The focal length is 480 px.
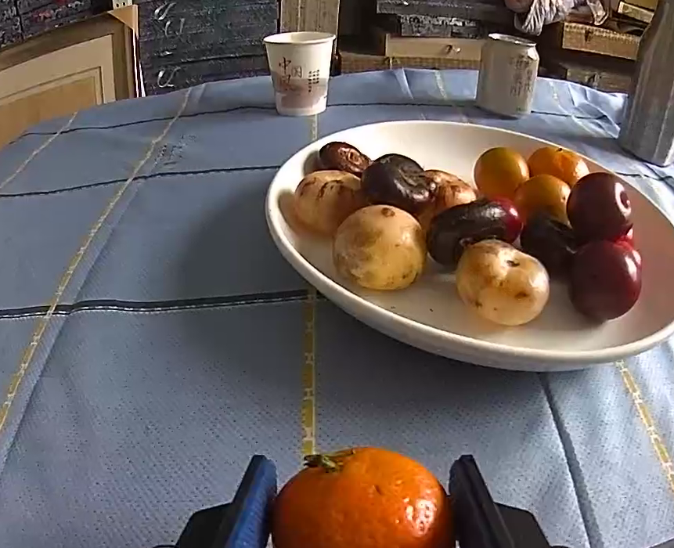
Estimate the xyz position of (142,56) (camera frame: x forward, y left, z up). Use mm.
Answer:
(1201, 550, 637)

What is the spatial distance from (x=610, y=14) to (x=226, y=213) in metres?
1.371

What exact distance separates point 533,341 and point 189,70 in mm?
1315

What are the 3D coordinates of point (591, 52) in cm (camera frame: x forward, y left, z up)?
(114.3, -70.6, 66.9)

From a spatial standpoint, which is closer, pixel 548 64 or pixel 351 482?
pixel 351 482

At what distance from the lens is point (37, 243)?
31.0 cm

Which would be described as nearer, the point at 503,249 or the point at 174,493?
the point at 174,493

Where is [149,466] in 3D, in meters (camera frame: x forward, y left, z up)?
(0.174, 0.077, -0.075)

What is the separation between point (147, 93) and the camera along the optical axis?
1278mm

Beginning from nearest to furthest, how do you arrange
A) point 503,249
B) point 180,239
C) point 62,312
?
point 503,249 → point 62,312 → point 180,239

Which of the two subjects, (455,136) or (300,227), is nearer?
(300,227)

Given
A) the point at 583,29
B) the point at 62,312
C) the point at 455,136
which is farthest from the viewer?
the point at 583,29

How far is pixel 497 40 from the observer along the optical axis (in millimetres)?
460

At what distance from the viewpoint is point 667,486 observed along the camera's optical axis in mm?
155

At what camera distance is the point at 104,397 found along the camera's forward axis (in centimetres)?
20.1

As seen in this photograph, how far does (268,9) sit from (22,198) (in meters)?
1.048

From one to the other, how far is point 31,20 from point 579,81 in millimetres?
1629

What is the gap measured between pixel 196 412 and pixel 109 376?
0.053 meters

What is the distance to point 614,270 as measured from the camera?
0.676 ft

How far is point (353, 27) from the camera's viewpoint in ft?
4.387

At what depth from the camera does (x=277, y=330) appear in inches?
9.20

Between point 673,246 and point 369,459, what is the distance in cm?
25.2

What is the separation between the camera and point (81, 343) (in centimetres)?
22.9
